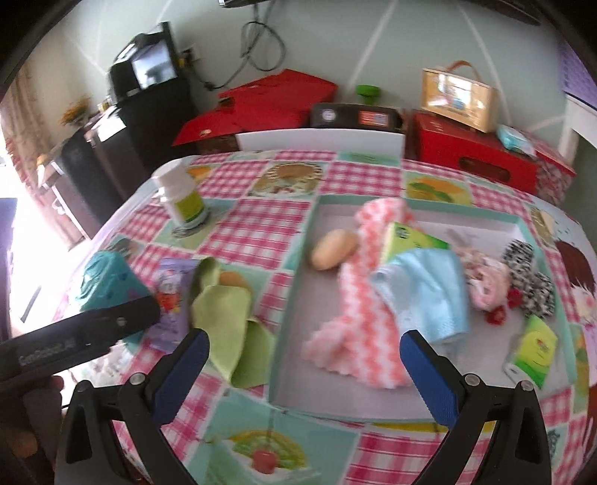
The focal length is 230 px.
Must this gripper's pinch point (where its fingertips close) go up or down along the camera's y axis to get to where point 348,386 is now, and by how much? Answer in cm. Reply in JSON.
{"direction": "down", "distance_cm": 5.8}

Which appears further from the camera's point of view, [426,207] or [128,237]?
[128,237]

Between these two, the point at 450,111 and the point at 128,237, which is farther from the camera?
the point at 450,111

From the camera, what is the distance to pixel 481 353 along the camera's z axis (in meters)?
0.144

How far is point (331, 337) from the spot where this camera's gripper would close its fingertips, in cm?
4.5

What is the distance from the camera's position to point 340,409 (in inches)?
5.71

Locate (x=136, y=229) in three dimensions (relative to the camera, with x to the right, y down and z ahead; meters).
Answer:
(-0.320, -0.065, 0.353)

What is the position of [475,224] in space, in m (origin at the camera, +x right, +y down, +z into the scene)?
(0.228, -0.052, 0.236)

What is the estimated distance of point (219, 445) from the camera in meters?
0.133

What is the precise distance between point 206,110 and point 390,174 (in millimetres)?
866

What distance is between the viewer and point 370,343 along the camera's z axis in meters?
0.152

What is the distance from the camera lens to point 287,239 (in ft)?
0.897

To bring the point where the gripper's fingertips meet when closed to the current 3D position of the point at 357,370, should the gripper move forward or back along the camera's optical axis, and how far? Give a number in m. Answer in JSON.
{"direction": "forward", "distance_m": 0.020}

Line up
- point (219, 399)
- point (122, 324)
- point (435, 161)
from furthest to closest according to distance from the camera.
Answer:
point (435, 161) > point (219, 399) > point (122, 324)

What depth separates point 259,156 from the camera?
44.0 cm

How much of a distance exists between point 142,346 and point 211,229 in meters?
0.191

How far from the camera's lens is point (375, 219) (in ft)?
0.700

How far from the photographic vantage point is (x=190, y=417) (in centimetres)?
15.0

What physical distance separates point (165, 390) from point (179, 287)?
0.512ft

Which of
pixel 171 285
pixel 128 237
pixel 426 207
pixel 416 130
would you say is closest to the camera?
pixel 171 285

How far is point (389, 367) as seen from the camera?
136 mm

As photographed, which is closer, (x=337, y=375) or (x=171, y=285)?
(x=337, y=375)

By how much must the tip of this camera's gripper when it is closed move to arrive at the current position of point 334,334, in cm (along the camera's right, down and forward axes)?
(2.3, 1.7, 3.6)

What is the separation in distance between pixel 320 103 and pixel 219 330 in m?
0.465

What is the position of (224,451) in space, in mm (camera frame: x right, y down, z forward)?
(-63, 151, 130)

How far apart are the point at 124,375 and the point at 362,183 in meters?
0.414

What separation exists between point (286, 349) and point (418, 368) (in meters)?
0.113
